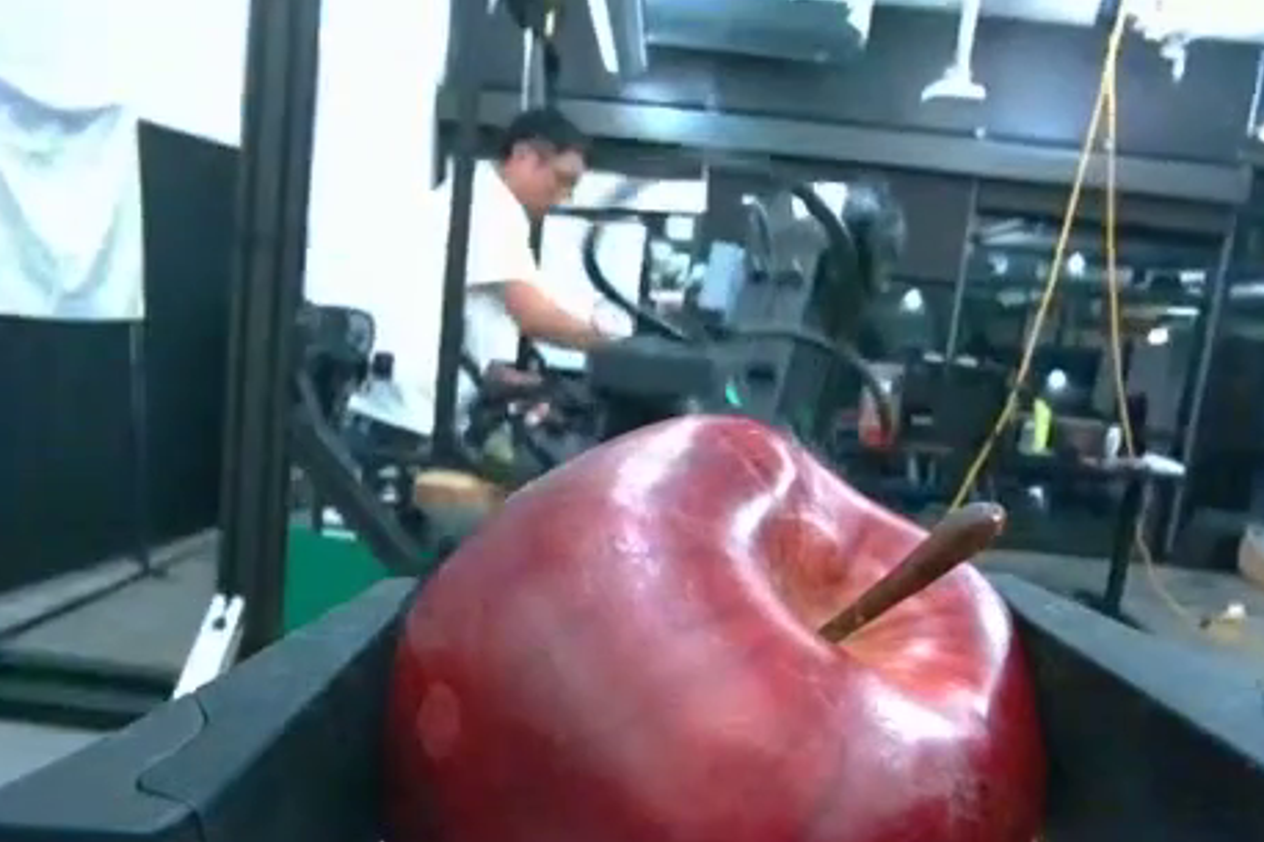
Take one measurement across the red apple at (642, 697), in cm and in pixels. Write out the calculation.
Actual span ≈ 6.2 cm
Edge pixels: (393, 697), (1030, 697)
Apparent span = 1030 - 393 = 637 px
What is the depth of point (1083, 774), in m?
0.089
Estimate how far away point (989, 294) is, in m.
4.458
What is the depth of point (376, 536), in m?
0.588
